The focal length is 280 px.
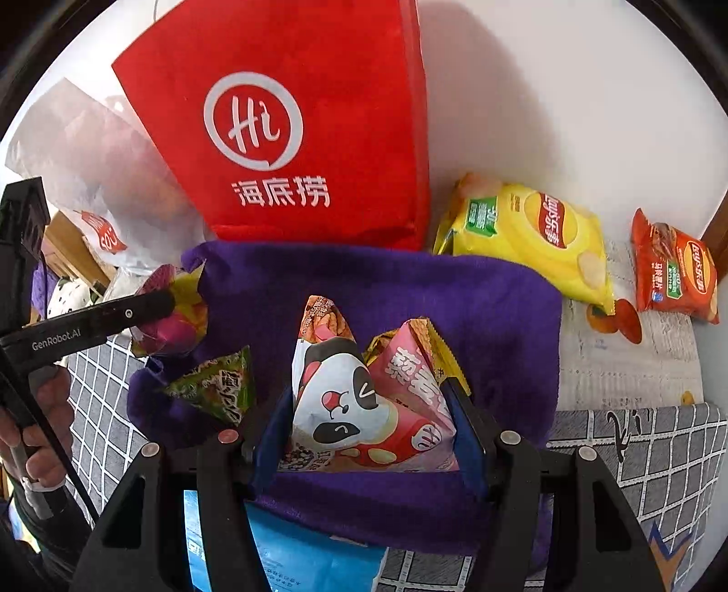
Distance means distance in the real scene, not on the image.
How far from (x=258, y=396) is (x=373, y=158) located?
197 millimetres

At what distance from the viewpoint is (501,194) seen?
22.8cm

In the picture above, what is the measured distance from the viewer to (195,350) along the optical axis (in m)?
0.24

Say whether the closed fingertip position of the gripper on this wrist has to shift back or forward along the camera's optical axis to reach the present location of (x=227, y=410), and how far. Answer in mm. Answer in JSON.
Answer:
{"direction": "forward", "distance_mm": 46}

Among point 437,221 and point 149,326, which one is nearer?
point 149,326

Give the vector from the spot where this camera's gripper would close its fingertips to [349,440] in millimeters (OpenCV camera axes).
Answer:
(-8, 7, -42)

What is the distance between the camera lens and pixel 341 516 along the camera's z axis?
141 mm

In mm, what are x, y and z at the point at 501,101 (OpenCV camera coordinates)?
(121, -192, 184)

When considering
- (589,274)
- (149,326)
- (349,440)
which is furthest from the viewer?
(589,274)

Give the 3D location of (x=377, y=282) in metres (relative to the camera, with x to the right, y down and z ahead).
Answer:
(0.007, -0.023, 0.239)

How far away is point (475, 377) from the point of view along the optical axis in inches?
7.49

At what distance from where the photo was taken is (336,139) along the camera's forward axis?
15.3 cm

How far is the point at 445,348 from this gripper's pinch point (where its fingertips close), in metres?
0.09

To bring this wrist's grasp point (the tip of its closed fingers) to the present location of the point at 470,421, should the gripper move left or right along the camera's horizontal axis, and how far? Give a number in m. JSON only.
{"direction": "right", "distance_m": 0.032}

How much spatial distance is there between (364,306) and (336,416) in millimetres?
154

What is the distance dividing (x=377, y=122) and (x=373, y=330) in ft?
0.50

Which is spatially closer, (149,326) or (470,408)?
(470,408)

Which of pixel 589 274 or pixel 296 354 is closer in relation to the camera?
pixel 296 354

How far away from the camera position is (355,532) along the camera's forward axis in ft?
0.40

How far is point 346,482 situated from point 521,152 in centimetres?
33.2

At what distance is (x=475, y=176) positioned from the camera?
25.1cm

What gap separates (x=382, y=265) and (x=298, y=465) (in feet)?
0.56

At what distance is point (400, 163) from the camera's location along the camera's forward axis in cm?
15.9

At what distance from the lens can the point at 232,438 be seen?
0.07m

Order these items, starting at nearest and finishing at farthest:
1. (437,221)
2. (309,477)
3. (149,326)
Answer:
(149,326)
(309,477)
(437,221)

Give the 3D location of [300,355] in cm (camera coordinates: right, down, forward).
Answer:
(-2.6, 1.7, 10.2)
